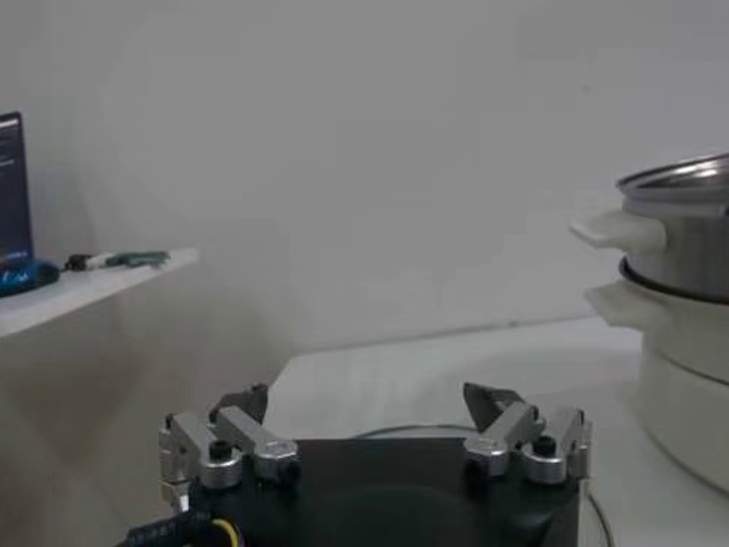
* **the spot at (107, 348) camera depth (metres):** 0.874
* **the spot at (61, 183) depth estimate (metres):** 0.830
* **more distant of the spot at (664, 397) / the spot at (487, 381):** spot at (487, 381)
* **camera depth of the spot at (376, 280) (metres):** 0.787
* **camera proximity the spot at (705, 219) vs the spot at (392, 55):** spot at (705, 219)
* **straight-line distance the spot at (487, 381) to the spot at (61, 183) (metres):** 0.777
